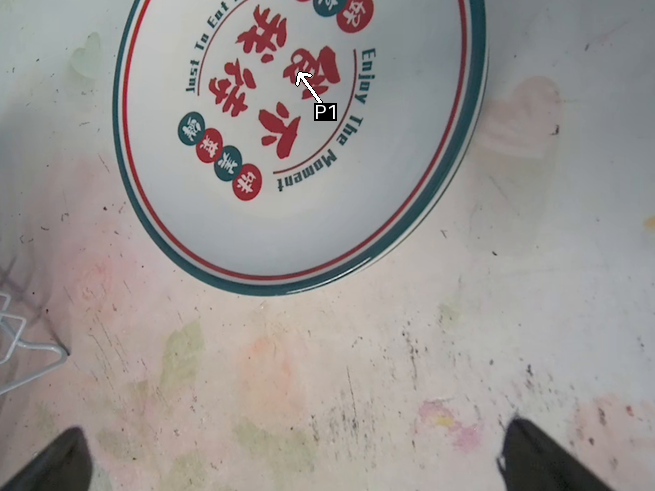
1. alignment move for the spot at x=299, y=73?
Move the gripper 0.7 cm to the right and 4.7 cm up.
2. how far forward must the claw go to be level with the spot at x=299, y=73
16.0 cm in the pointing direction.
